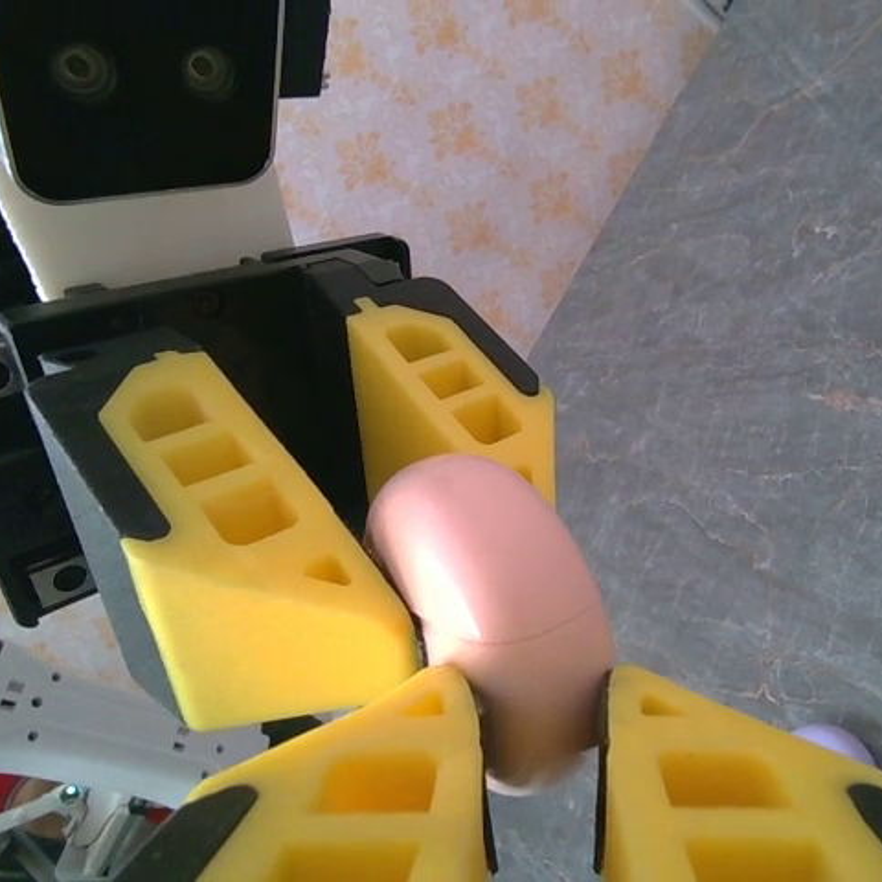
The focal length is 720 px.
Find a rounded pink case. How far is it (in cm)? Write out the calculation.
Position in the image: (474, 550)
Edge pixels: (430, 458), (578, 756)
Span in the image = sqrt((578 - 430)**2 + (756 - 458)**2) = 333 px
True span ~ 4.2 cm
Depth = focal length * true span / span in the image = 720 * 4.2 / 333 = 9.1 cm
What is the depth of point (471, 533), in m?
0.088
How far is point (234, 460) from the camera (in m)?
0.108
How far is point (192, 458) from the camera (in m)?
0.103
